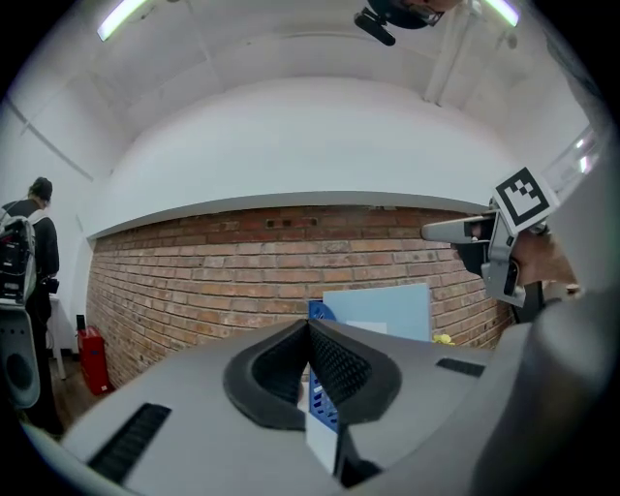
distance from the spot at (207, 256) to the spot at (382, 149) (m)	0.938
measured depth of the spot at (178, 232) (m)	0.637
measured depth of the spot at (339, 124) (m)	0.618
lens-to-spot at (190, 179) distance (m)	0.558
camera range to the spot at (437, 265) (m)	0.539
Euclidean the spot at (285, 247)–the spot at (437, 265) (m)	0.691
